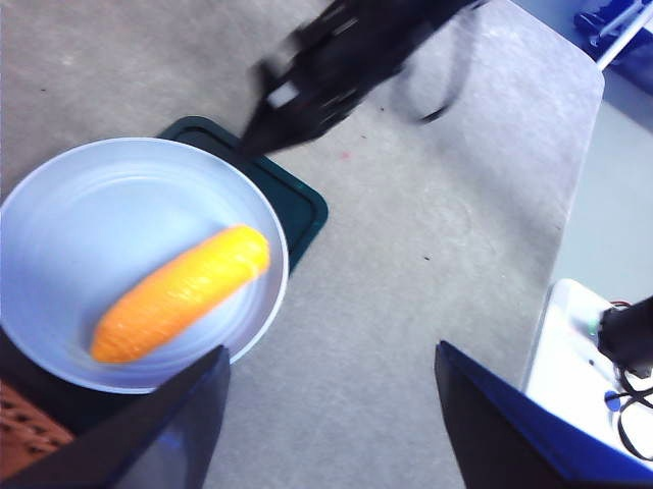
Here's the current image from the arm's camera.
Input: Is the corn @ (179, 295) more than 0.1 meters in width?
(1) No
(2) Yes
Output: 1
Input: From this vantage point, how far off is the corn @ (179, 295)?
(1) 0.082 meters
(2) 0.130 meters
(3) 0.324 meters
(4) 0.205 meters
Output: 3
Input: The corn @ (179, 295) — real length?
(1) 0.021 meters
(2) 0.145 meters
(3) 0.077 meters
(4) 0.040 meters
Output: 2
